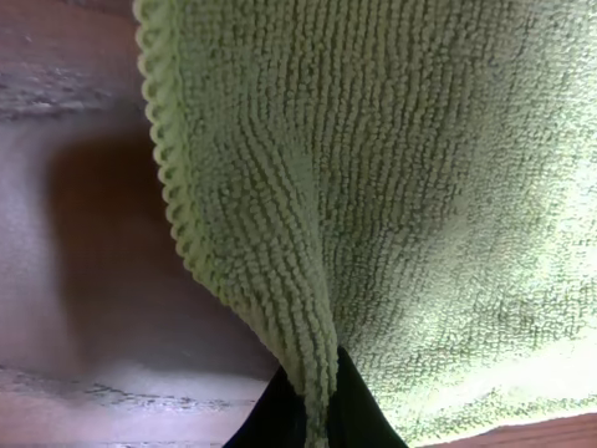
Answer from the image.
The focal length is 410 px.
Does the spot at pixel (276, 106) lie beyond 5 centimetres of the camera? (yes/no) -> yes
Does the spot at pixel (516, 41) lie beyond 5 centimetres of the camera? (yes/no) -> yes
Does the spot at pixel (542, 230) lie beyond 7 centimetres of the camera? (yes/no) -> yes
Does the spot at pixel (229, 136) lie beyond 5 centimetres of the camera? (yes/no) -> yes
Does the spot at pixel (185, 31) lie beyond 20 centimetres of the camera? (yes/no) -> no
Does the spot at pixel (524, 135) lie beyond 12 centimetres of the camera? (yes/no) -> no
